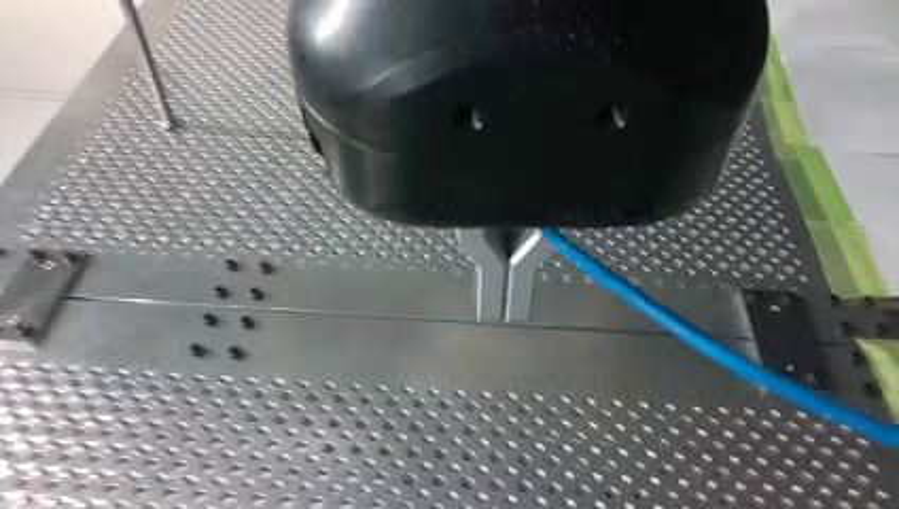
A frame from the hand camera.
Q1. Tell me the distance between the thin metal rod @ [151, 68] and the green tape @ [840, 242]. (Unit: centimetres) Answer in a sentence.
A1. As the crow flies, the thin metal rod @ [151, 68] to the green tape @ [840, 242] is 68.9 cm.

